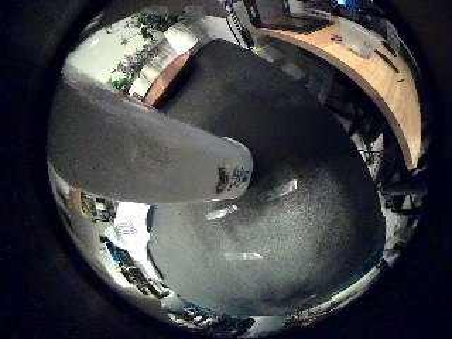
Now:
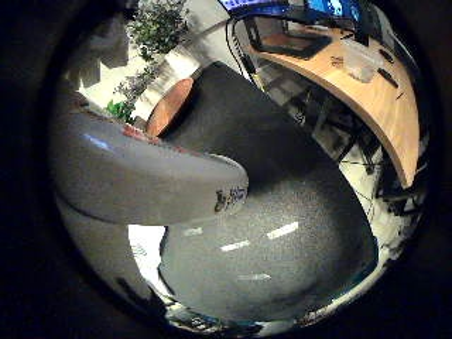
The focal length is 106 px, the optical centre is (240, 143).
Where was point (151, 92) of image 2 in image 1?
[150, 70]
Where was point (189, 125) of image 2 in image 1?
[184, 92]
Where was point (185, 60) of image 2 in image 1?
[184, 36]
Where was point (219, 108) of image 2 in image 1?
[215, 73]
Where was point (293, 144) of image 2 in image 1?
[288, 97]
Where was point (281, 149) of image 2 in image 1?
[276, 101]
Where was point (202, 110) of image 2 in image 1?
[198, 78]
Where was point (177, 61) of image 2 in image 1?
[176, 38]
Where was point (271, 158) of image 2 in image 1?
[265, 111]
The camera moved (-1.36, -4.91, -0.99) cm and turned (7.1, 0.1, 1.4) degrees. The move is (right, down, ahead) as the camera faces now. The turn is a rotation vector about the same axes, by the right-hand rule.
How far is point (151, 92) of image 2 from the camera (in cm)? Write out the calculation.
Same point in image 1: (150, 70)
Lens distortion: too large to triangulate
Depth ≈ 34.4 cm
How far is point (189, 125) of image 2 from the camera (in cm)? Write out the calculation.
Same point in image 1: (184, 92)
Lens distortion: too large to triangulate
Depth ≈ 26.4 cm
